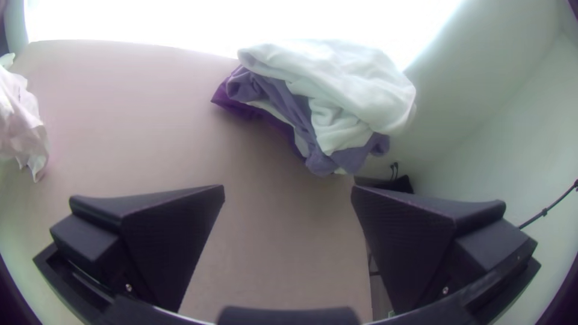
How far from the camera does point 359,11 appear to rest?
53.7 centimetres

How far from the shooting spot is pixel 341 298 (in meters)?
0.250

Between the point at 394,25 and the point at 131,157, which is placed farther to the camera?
the point at 394,25

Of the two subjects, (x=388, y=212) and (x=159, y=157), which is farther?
(x=159, y=157)

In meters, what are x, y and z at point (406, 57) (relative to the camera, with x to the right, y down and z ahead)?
(0.443, -0.306, 0.654)

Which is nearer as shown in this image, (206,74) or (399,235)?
(399,235)

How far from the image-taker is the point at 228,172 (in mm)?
314

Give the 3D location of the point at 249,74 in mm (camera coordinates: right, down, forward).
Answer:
(-58, -92, 287)

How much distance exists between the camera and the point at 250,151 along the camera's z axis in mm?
353

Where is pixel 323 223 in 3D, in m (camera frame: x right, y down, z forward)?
(0.056, 0.144, 0.323)

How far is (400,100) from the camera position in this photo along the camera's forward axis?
0.262 meters

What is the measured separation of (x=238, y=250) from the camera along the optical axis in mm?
251

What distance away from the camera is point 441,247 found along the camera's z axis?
0.041 metres

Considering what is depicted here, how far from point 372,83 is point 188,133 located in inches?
12.06

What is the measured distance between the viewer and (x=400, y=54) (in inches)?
25.47

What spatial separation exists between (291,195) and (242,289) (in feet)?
0.562

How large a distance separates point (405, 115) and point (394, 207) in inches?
9.00

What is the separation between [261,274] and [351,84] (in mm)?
294

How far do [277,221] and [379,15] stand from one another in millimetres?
652

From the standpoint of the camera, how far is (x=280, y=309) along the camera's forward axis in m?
0.216

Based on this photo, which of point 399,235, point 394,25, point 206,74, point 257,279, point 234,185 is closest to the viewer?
point 399,235

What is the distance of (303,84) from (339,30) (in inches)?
18.21

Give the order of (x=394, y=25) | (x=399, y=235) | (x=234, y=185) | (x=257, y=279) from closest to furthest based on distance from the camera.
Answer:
(x=399, y=235)
(x=257, y=279)
(x=234, y=185)
(x=394, y=25)
